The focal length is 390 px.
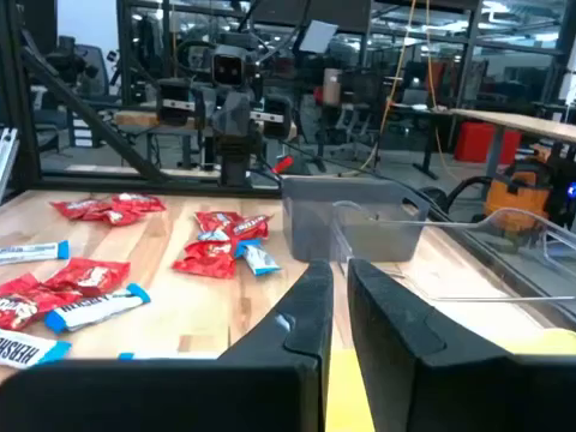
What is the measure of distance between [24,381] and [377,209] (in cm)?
64.5

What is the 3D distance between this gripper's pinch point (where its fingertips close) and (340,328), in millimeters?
297

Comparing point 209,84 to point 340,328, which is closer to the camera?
point 340,328

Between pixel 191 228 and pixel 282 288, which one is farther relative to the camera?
pixel 191 228

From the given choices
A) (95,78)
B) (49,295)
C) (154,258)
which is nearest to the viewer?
(49,295)

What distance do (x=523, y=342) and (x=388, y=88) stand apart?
159.85 inches

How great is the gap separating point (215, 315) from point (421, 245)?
1.145ft

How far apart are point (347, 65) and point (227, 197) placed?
3.73m

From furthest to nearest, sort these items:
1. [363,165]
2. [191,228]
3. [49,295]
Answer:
1. [363,165]
2. [191,228]
3. [49,295]

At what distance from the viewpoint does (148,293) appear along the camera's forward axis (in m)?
0.43

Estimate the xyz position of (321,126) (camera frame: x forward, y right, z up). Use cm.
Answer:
(411.1, 35.4, 94.4)

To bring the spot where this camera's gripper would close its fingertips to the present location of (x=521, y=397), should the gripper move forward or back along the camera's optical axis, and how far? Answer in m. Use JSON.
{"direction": "back", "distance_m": 0.072}

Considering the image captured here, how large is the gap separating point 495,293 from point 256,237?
1.082ft

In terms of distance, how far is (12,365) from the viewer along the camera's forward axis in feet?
1.04

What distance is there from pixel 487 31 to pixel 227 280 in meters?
4.69

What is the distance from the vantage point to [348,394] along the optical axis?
256mm

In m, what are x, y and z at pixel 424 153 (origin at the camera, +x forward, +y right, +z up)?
(4.265, 1.521, 0.703)

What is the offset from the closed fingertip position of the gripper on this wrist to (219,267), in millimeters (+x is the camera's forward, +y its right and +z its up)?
(369, -99, -43)

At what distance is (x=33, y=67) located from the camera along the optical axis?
660 millimetres

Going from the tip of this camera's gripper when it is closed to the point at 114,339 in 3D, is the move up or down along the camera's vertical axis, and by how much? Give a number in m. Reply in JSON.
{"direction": "down", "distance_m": 0.092}

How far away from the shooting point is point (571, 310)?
0.42m

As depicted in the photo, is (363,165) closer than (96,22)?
No

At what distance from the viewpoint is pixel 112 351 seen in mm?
341

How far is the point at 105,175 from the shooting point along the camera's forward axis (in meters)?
0.78

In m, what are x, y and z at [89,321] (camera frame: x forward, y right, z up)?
(0.374, -0.184, -0.098)

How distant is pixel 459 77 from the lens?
4.02m

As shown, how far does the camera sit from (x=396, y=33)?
3.94 m
